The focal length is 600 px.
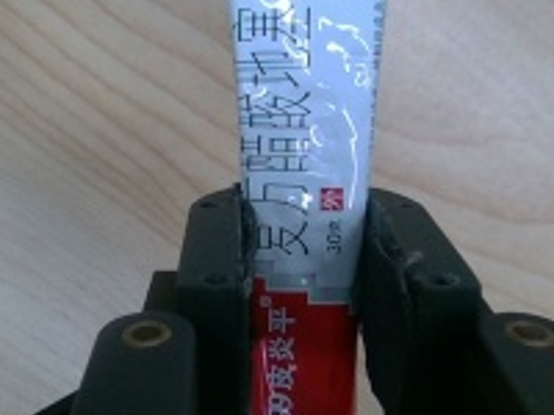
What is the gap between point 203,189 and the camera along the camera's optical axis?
17.5 cm

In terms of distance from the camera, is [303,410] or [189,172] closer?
[303,410]

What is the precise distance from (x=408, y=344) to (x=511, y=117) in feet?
0.39

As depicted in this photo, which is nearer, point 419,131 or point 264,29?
point 264,29

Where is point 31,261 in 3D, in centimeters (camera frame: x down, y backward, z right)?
(1.6, -17.7, -7.4)

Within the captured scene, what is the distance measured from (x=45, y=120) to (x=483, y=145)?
12.7 centimetres

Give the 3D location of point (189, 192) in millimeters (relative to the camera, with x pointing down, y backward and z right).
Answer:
(-4, -175, -26)

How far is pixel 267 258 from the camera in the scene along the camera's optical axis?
96 mm

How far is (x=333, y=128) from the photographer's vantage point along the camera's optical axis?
9.0 cm

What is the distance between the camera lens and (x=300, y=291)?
0.10 meters

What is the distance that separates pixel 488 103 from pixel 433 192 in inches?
1.17

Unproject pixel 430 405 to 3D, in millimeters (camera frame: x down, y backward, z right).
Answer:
(26, -81, 20)

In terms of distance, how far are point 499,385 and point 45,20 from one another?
0.494 ft

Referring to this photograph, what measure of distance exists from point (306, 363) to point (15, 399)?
4.99 inches

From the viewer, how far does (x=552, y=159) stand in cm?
17.9

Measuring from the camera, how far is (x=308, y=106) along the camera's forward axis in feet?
0.29

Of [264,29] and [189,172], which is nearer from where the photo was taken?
[264,29]

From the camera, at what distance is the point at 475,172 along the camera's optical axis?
7.02 inches

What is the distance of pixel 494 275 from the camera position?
18.4 centimetres

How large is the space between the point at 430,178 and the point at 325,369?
9.4cm

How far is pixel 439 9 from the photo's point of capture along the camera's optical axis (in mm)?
170
